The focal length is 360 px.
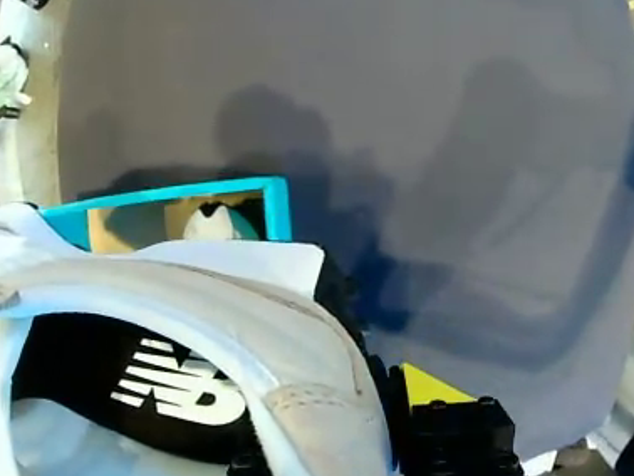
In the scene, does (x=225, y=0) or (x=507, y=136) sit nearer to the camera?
(x=225, y=0)

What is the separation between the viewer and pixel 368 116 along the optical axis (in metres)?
0.41

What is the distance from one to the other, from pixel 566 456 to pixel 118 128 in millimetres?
2429

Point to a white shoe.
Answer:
(285, 359)

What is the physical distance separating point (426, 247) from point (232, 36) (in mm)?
372

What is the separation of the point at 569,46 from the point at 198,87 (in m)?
0.55

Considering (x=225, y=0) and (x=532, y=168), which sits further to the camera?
(x=532, y=168)

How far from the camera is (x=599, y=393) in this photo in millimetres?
515

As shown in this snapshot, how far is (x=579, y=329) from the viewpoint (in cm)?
48.0

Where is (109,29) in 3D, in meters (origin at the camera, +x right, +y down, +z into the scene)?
(-0.309, -0.285, 0.376)

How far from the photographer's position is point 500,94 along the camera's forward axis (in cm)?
40.6

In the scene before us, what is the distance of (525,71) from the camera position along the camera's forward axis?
0.40 meters

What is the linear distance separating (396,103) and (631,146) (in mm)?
443

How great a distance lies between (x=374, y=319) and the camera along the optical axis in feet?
1.50

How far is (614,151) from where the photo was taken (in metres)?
0.42

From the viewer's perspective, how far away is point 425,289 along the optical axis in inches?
17.85

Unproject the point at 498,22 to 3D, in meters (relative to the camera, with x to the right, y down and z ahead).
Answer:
(0.245, -0.309, 0.386)

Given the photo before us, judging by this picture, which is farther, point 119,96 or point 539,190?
point 539,190
